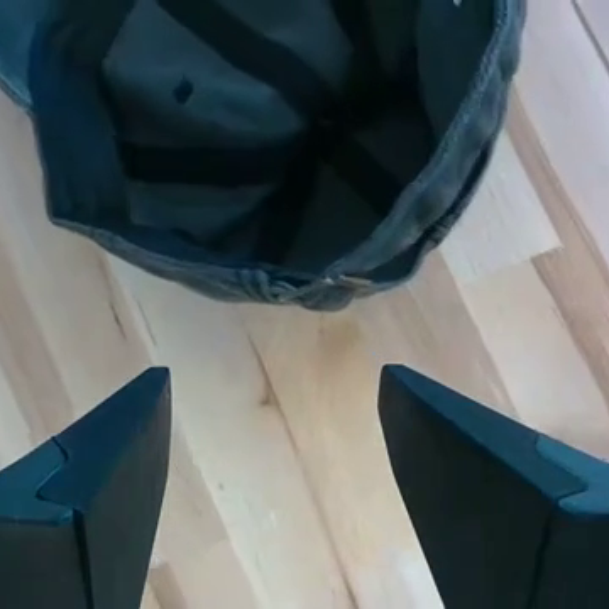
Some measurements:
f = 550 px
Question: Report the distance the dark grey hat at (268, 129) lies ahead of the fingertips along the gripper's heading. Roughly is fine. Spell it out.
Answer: fifteen centimetres

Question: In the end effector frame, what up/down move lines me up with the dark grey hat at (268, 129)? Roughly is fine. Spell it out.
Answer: up: four centimetres

